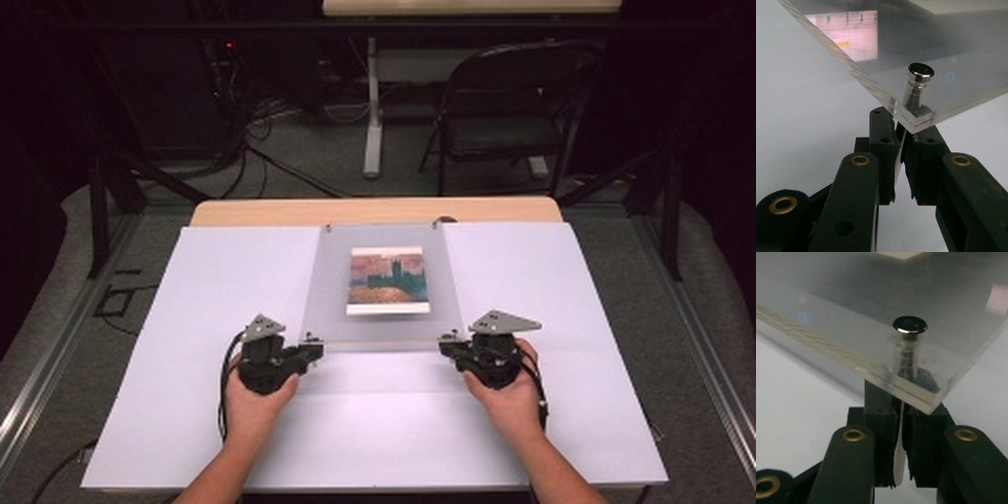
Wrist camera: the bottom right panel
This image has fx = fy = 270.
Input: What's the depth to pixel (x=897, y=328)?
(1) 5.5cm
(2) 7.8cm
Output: (2)
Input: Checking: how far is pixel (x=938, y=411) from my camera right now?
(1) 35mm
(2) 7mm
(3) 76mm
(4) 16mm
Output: (3)
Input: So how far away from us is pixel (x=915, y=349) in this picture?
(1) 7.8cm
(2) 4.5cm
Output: (1)
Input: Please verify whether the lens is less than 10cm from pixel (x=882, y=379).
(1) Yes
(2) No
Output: (1)
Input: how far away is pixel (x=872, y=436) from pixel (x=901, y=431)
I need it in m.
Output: 0.019m
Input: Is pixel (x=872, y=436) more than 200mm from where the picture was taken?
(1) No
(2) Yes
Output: (1)
